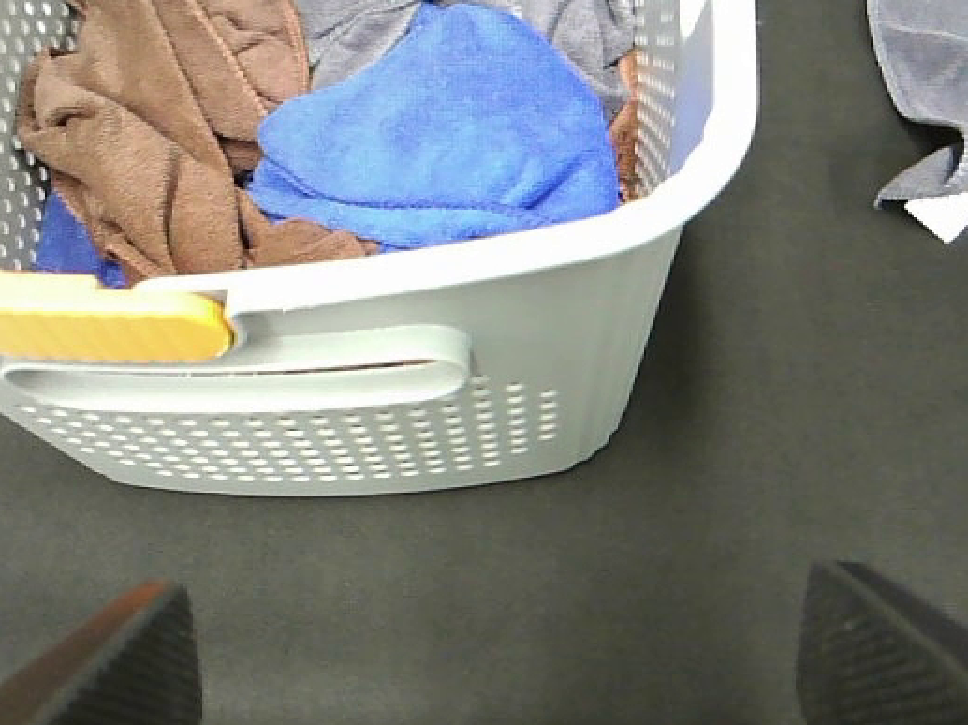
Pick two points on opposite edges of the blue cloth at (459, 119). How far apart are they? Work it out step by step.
Real span ≈ 13.9 cm
Endpoints: (264, 152), (596, 96)
Span in the image = √((596 − 264)² + (152 − 96)²) = 337 px
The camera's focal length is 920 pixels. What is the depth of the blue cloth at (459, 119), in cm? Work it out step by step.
Distance = focal length × real span ÷ span in the image = 920 × 13.9 ÷ 337 = 37.9 cm
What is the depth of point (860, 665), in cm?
10.4
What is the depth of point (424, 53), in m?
0.39
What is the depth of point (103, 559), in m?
0.37
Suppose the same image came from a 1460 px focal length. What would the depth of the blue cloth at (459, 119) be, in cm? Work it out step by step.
Distance = focal length × real span ÷ span in the image = 1460 × 13.9 ÷ 337 = 60.2 cm
